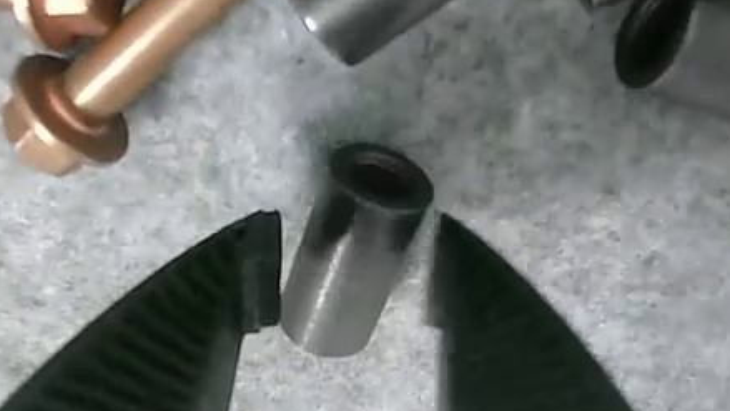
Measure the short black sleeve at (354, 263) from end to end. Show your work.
Actual size: about 3.6 cm
Endpoints: (323, 355), (394, 149)
Apparent size = sqrt((394 - 323)^2 + (355 - 149)^2) = 218 px
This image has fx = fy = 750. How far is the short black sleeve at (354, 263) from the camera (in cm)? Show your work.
Distance = focal length * actual size / apparent size = 750 * 3.6 / 218 = 12.4 cm
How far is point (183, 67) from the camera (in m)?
0.122
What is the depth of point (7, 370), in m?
0.158
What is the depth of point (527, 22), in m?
0.117
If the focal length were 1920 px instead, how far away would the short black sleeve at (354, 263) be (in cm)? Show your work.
Distance = focal length * actual size / apparent size = 1920 * 3.6 / 218 = 31.7 cm
